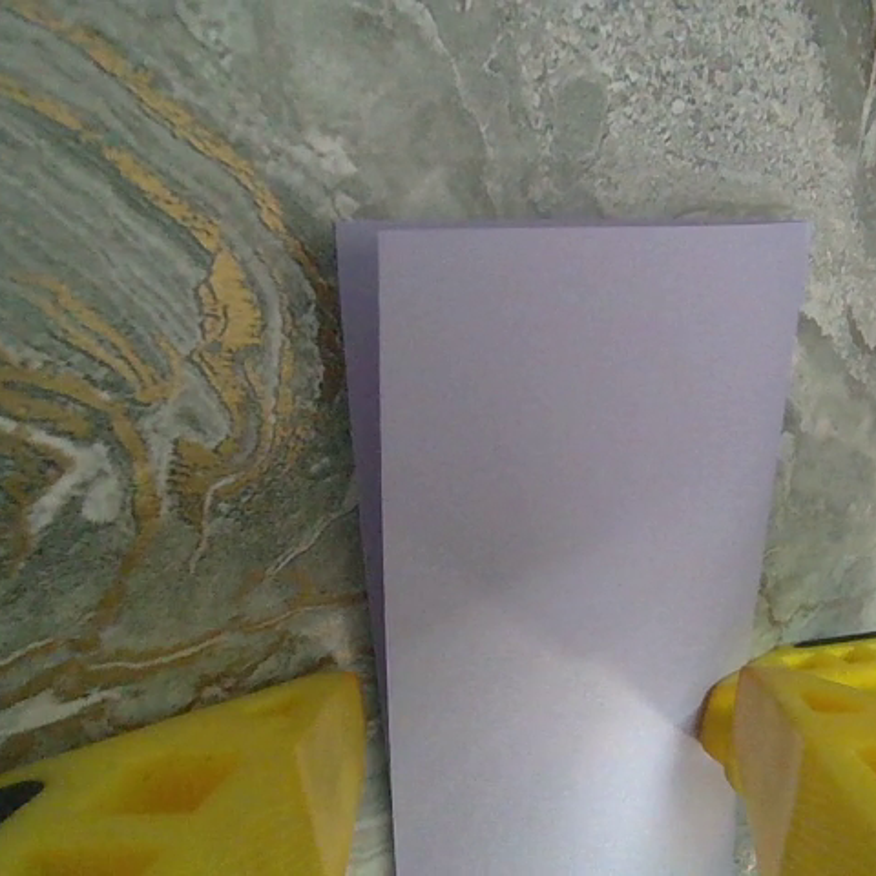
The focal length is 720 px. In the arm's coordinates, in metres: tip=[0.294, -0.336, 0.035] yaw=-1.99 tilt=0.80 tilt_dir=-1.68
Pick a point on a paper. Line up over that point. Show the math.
Paper: at (573, 550)
Going straight down, the gripper lands at: (468, 661)
Gap right in the image ~ 0.020 m
Gap up in the image ~ 0.011 m
Image right, in the arm's axes = (cos(yaw), sin(yaw)) = (cos(-1.99), sin(-1.99)) = (-0.407, -0.913)
Image up, in the arm's axes = (-sin(yaw), cos(yaw)) = (0.913, -0.407)
Move = gap right * image right + gap up * image up = 0.020 * (-0.407, -0.913) + 0.011 * (0.913, -0.407) = (0.002, -0.023) m
Target = tip + move = (0.294, -0.336) + (0.002, -0.023) = (0.296, -0.359) m
Length of the move = sqrt(0.002**2 + (-0.023)**2) = 0.023 m
Lined up before moving (within 0.02 m)? 0.023 >= 0.02, so no
